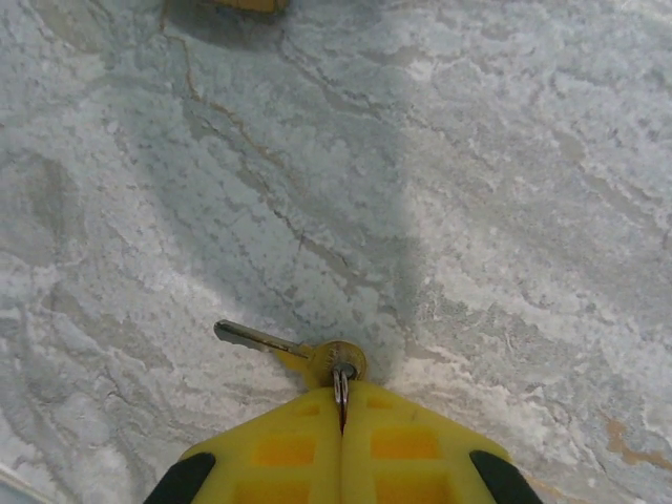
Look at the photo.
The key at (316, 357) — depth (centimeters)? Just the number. 9.4
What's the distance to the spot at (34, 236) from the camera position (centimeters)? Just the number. 10.4
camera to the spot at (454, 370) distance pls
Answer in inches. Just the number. 3.6
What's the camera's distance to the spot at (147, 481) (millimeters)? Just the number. 105
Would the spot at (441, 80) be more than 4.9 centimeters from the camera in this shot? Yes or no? Yes
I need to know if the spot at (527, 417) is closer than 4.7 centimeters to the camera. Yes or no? No
